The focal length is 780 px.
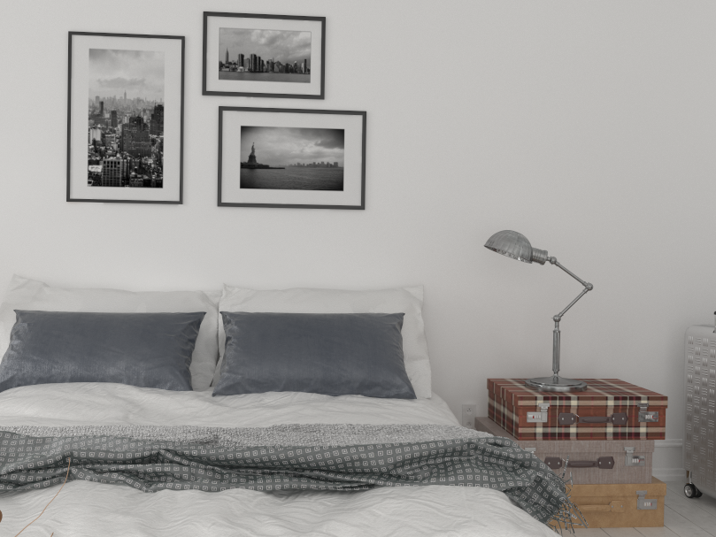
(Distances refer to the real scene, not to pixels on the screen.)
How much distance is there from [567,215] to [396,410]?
5.40ft

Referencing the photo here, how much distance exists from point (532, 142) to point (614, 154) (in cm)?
43

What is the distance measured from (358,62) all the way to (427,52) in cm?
35

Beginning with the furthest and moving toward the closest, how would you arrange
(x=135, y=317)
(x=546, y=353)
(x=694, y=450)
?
(x=546, y=353) > (x=694, y=450) > (x=135, y=317)

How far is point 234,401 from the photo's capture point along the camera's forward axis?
3.08m

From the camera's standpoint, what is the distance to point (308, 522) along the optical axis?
5.82 ft

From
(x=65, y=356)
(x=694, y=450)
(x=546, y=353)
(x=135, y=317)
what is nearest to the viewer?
(x=65, y=356)

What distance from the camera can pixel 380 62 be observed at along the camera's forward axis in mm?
3894

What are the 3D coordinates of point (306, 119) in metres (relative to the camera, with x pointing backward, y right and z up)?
(-3.86, -0.25, 0.73)

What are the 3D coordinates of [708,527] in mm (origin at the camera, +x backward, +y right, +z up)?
(-3302, 1480, -1095)

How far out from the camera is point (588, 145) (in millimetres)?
3995

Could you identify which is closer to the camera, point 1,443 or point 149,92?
point 1,443

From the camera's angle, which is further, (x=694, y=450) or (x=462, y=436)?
(x=694, y=450)

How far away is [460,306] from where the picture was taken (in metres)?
3.94

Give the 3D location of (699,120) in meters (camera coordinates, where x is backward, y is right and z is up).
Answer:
(-4.05, 1.76, 0.76)

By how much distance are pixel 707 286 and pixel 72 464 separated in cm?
329

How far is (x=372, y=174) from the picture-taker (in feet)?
12.8

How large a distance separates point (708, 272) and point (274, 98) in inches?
93.9

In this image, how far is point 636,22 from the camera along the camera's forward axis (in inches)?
158

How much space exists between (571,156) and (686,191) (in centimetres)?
64

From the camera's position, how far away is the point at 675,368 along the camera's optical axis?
404 cm

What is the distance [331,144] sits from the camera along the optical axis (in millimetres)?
3868

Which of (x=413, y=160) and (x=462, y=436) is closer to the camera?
(x=462, y=436)
